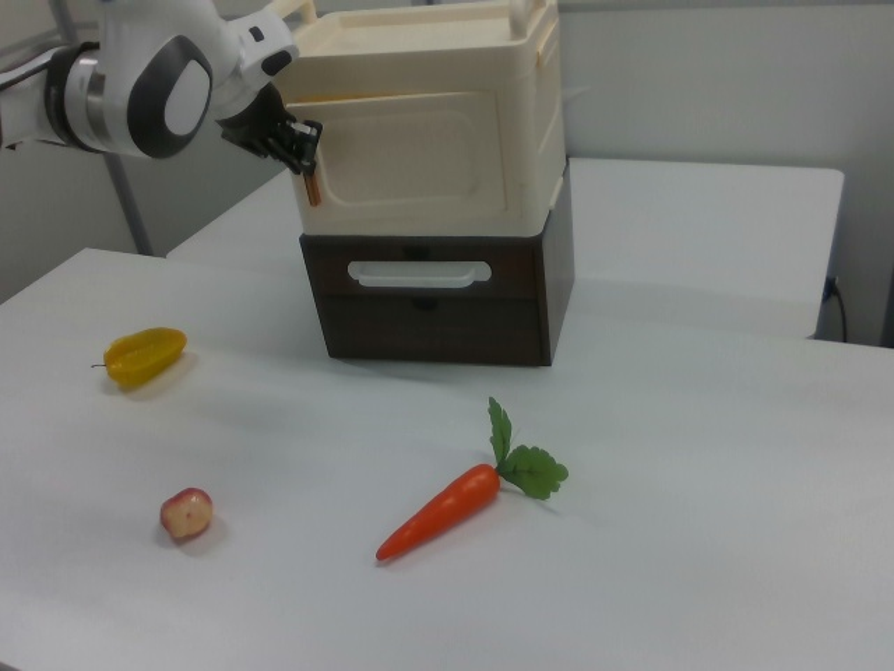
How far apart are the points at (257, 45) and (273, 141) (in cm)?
13.0
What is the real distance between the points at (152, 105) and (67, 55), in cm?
11.3
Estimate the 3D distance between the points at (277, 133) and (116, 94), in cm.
24.1
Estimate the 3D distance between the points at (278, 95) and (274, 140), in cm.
5.3
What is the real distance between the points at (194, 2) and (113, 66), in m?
0.10
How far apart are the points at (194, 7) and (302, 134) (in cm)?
21.5
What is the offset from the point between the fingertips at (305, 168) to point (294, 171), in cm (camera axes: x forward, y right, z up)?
-1.0, -1.2, -0.5
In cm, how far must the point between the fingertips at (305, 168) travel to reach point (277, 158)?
4.8
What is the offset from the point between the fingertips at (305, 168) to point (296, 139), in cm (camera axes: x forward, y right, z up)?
-6.2, 0.0, 2.3
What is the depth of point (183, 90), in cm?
77.8
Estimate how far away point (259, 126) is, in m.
0.93
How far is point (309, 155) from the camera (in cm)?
101.1
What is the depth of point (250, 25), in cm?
88.8
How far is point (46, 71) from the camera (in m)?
0.79
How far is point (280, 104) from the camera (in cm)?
94.8
